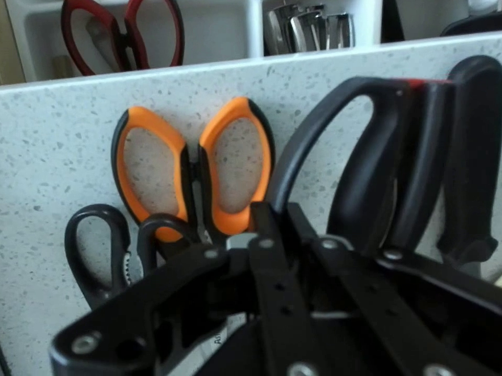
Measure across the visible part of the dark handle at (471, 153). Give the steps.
Physical span ≈ 12.8 cm
Edges: (466, 262), (477, 56)
Apparent span = √((477 − 466)² + (262 − 56)²) = 206 px
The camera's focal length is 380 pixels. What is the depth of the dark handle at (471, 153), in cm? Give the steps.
Depth = focal length × physical span / apparent span = 380 × 12.8 / 206 = 23.6 cm
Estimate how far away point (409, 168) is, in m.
0.162
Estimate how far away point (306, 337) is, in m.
0.078
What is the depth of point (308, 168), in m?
0.240
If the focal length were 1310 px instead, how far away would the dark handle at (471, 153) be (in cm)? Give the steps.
Depth = focal length × physical span / apparent span = 1310 × 12.8 / 206 = 81.4 cm
